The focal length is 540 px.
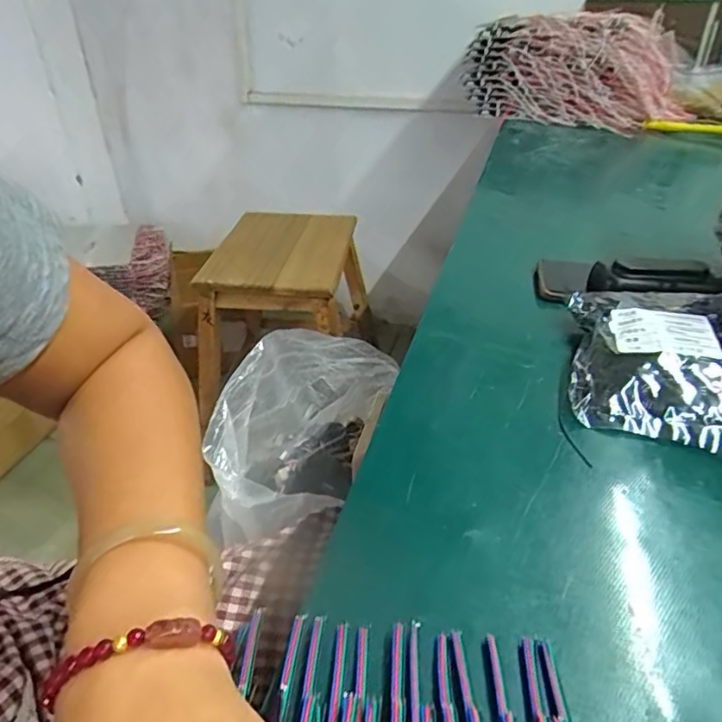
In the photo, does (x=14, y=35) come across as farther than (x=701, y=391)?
Yes

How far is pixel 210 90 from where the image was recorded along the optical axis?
5.094 ft

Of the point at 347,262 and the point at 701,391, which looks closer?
the point at 701,391

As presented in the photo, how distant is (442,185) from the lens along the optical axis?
1.341 m

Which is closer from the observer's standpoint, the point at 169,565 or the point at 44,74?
the point at 169,565

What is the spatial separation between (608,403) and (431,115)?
1.050 m

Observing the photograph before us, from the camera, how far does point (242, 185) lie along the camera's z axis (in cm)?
168.5

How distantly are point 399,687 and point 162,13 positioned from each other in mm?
1739

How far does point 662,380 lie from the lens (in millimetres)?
379

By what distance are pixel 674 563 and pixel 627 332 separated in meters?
0.182

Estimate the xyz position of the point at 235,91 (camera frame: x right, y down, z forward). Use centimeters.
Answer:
(-35.1, -75.8, 152.0)

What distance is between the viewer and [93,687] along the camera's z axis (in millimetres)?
177

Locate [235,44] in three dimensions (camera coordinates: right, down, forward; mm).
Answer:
(-328, -831, 1419)

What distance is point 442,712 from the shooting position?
0.222 meters

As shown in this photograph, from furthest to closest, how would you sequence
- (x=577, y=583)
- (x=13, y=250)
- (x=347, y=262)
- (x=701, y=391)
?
(x=347, y=262)
(x=701, y=391)
(x=577, y=583)
(x=13, y=250)

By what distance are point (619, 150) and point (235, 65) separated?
1022 millimetres

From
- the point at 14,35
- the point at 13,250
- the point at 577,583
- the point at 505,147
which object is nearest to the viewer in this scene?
the point at 13,250

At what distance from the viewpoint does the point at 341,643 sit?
0.246 meters

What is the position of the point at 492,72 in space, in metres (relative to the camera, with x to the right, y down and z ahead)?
(0.253, -0.554, 1.045)

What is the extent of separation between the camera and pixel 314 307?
3.339ft

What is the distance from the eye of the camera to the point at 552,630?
258 mm

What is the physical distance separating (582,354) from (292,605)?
0.278 meters

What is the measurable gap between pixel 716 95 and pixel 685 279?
2.247 ft
